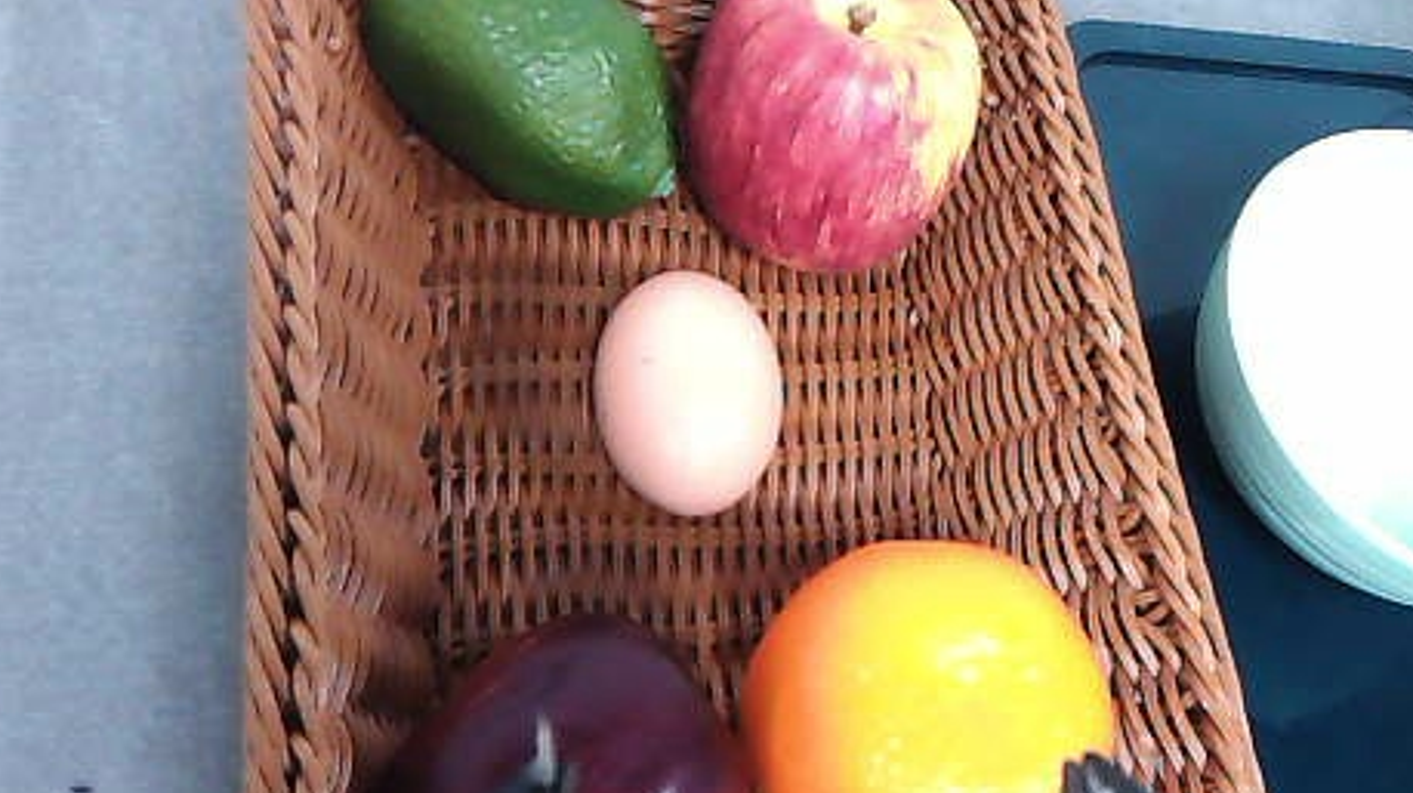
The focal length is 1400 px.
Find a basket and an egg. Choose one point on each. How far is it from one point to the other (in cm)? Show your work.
Basket: at (436, 498), depth ≈ 32.7 cm
Egg: at (689, 374), depth ≈ 31.1 cm
Difference in the image plane ≈ 6.7 cm
Depth difference = 32.7 − 31.1 = 1.6 cm
Total distance = √(difference in the image plane² + depth difference²) = √(6.7² + 1.6²) = 6.9 cm
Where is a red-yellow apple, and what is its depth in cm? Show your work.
Location: (834, 97)
Edges: (700, 53), (954, 166)
Apparent span = √((954 − 700)² + (166 − 53)²) = 278 px
Actual span ≈ 6.6 cm
Depth = focal length × actual span / apparent span = 1400 × 6.6 / 278 = 33.2 cm
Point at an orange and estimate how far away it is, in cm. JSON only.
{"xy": [924, 689], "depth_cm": 27.6}
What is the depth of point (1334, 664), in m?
0.390
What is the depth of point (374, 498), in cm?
29.2
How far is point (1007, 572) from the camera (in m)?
0.296
